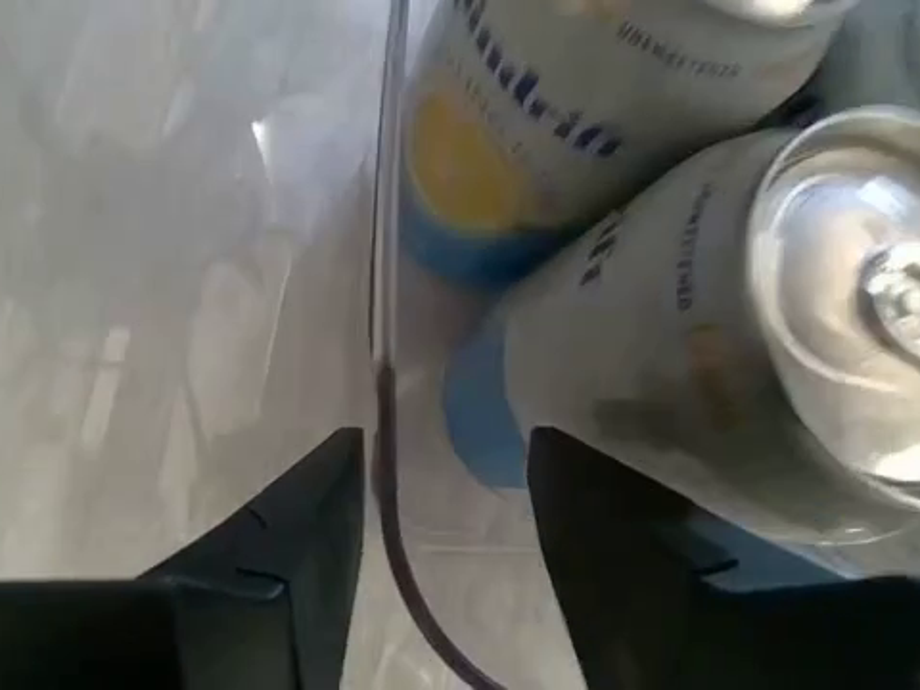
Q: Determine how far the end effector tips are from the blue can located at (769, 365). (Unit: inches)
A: 2.0
